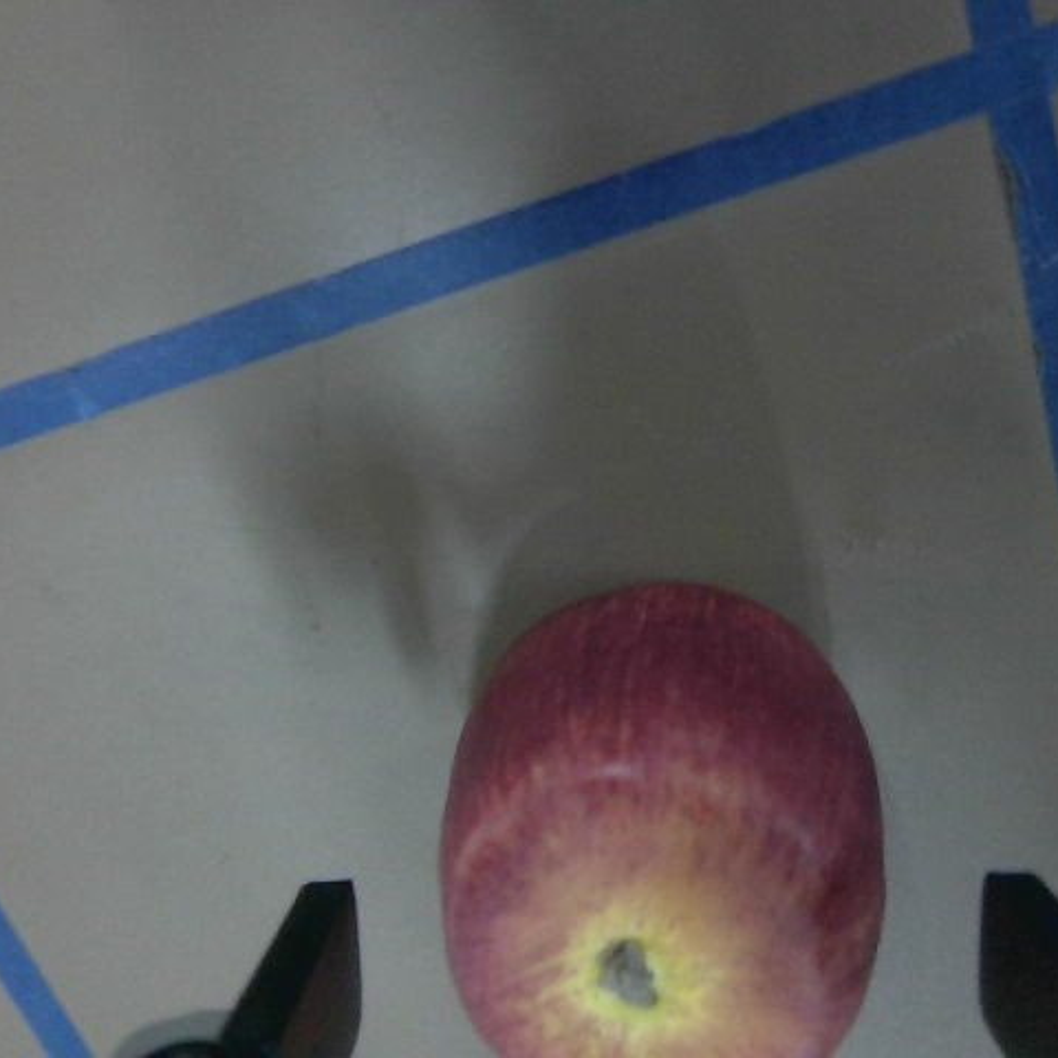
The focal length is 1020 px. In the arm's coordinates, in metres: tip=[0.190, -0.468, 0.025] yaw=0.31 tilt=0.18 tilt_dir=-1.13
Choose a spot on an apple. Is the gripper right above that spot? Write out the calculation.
Apple: pixel (662, 827)
Where the gripper would land: (662, 899)
Gap right in the picture ≈ -0.002 m
Gap up in the picture ≈ 0.024 m
Picture right, in the arm's axes = (cos(yaw), sin(yaw)) = (cos(0.31), sin(0.31)) = (0.952, 0.305)
Picture up, in the arm's axes = (-sin(yaw), cos(yaw)) = (-0.305, 0.952)
Move = gap right × picture right + gap up × picture up = -0.002 × (0.952, 0.305) + 0.024 × (-0.305, 0.952) = (-0.009, 0.022) m
New position = tip + move = (0.190, -0.468) + (-0.009, 0.022) = (0.181, -0.446) m
Distance to move = √((-0.009)² + 0.022²) = 0.024 m
Lined up (within 0.02 m)? 0.024 ≥ 0.02, so no
